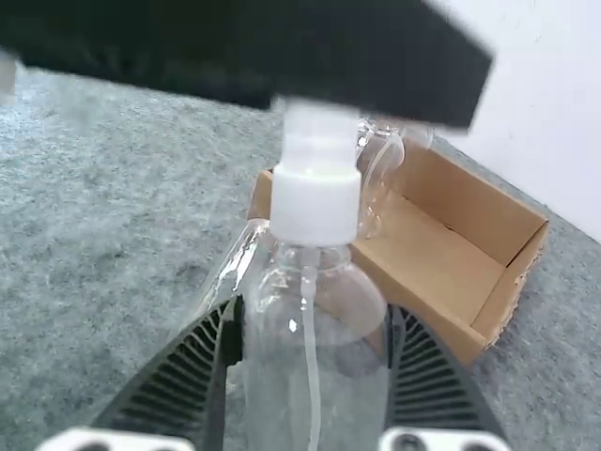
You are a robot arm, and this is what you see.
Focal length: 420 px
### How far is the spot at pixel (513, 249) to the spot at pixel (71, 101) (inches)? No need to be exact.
14in

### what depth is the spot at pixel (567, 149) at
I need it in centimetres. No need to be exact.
43cm or so.

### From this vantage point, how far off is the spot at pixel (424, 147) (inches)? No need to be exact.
Close to 14in.

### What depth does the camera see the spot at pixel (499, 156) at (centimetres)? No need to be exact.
47cm.

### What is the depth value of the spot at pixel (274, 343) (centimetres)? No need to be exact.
That's 12cm.

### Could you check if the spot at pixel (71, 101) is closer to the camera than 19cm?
No.

